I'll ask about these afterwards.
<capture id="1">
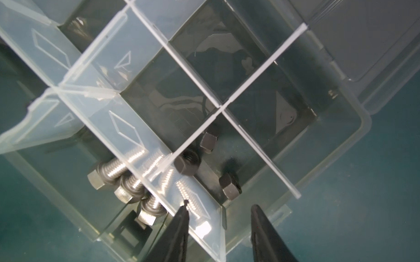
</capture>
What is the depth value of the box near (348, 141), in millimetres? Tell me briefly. 106 mm, roughly.
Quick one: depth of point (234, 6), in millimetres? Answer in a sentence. The camera is 127 mm from point (234, 6).
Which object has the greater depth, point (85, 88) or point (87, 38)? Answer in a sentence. That would be point (87, 38).
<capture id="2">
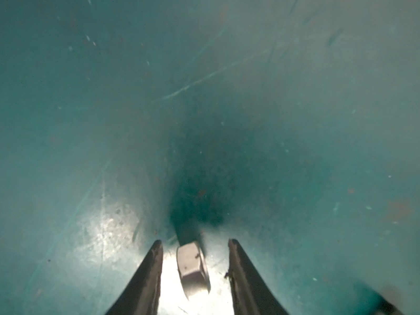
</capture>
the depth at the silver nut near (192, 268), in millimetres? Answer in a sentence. The depth is 89 mm.
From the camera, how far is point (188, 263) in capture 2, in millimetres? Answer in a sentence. I'd estimate 91 mm.
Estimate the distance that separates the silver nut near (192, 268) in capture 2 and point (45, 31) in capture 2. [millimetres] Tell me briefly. Roughly 144 mm in a straight line.
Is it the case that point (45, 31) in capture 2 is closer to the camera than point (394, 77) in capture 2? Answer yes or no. yes
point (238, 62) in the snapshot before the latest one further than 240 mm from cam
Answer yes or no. no
